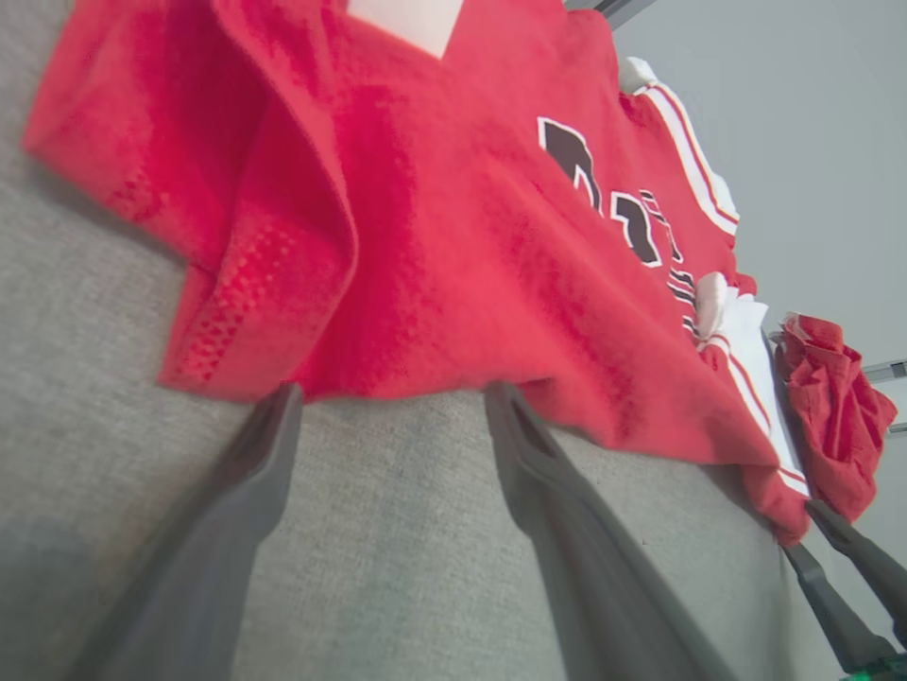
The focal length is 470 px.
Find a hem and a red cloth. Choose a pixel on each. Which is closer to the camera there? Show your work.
Hem: at (363, 359), depth ≈ 9.7 cm
Red cloth: at (830, 417), depth ≈ 38.8 cm
Comparison: 9.7 < 38.8
Answer: hem
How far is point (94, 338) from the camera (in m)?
0.077
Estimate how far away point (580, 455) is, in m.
0.156
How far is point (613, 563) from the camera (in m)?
0.063
